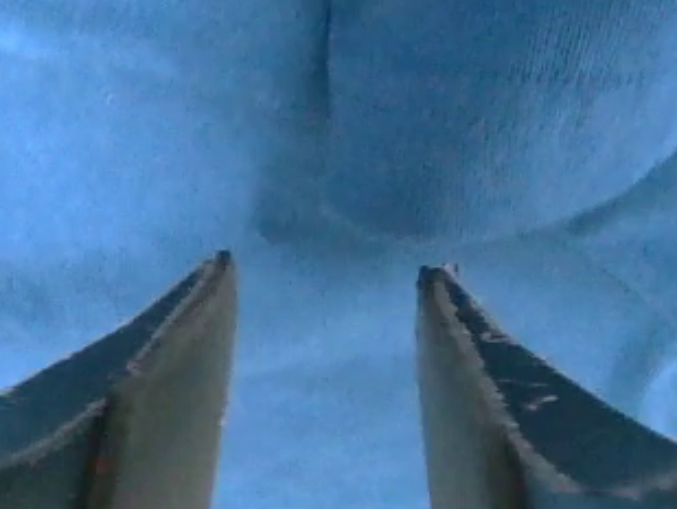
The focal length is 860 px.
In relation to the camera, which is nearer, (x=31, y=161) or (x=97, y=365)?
(x=97, y=365)

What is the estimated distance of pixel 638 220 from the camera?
15.9cm

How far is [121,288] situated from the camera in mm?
184

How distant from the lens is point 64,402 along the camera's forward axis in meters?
0.09

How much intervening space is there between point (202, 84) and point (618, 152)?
0.07 m

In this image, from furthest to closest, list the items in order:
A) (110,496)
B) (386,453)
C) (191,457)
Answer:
1. (386,453)
2. (191,457)
3. (110,496)

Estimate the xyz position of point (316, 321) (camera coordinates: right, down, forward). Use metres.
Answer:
(-0.005, 0.014, 0.187)

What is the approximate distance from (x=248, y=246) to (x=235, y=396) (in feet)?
0.17

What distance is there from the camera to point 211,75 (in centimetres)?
14.3

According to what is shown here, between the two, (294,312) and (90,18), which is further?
(294,312)

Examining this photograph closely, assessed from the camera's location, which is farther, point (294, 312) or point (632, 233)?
point (294, 312)

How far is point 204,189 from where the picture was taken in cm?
16.3

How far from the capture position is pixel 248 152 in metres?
0.15

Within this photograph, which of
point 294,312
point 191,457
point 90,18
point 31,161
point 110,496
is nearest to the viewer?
point 110,496

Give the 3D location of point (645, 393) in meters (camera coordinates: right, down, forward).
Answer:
(0.067, 0.030, 0.187)

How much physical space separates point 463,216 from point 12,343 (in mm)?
121

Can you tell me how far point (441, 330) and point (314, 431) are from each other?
108 millimetres

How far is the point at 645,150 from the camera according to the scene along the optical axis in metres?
0.13

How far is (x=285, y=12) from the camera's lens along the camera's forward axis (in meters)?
0.13

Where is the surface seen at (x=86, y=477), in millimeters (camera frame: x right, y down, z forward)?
(-21, 18, 73)

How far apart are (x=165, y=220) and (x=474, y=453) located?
0.10 metres

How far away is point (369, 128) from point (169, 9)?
0.127 feet

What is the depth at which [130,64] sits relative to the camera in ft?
0.47
